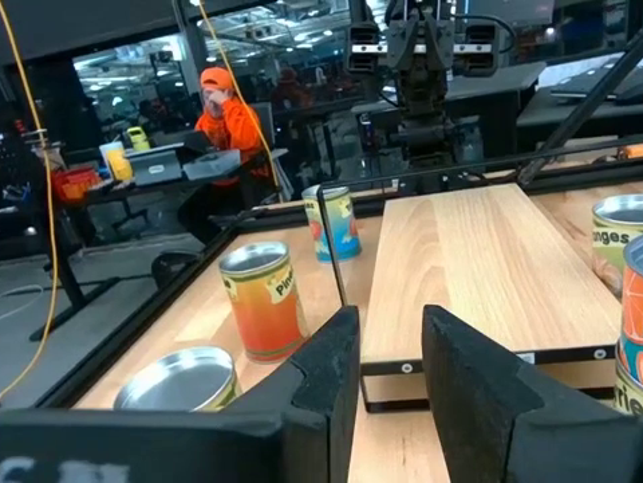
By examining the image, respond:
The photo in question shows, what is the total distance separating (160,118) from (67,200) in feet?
5.08

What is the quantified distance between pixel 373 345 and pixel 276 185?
2.35m

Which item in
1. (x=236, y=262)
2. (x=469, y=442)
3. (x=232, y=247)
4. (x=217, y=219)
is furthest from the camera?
(x=217, y=219)

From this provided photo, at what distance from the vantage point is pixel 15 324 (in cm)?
305.8

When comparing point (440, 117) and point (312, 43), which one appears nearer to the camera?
point (440, 117)

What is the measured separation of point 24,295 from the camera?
3.53m

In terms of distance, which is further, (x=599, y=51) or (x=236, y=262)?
(x=599, y=51)

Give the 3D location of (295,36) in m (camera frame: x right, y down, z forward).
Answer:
(-0.184, -1.471, 3.148)

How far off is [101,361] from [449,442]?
1.568ft

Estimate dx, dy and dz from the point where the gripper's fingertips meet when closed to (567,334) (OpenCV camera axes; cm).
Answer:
(15.6, 4.5, 18.4)

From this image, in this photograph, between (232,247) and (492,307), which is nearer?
(492,307)

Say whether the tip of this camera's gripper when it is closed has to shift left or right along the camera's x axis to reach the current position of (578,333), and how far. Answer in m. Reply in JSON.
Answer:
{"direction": "right", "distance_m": 0.163}

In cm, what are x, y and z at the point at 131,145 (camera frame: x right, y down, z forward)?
(-91.7, -46.4, 216.4)

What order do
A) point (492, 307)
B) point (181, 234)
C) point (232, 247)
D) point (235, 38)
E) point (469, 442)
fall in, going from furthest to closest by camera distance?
point (181, 234) → point (235, 38) → point (232, 247) → point (492, 307) → point (469, 442)

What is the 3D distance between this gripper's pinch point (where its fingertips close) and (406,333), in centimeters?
24.1

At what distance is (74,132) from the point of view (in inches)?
130.94

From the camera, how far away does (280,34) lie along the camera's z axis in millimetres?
3142

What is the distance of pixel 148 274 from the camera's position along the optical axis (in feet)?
10.86

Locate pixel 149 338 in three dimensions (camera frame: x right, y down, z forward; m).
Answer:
(-0.201, 0.114, 0.520)

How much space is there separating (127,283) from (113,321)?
601mm

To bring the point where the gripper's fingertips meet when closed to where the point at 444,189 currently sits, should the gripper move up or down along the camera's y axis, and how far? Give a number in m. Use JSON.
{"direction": "up", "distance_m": 0.107}

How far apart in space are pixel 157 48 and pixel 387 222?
3226mm

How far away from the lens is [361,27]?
54.6 centimetres

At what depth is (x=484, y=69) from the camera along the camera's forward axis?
1.727ft

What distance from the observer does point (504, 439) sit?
0.06 meters

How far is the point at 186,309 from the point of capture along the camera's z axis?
573 mm

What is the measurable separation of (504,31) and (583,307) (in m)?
0.39
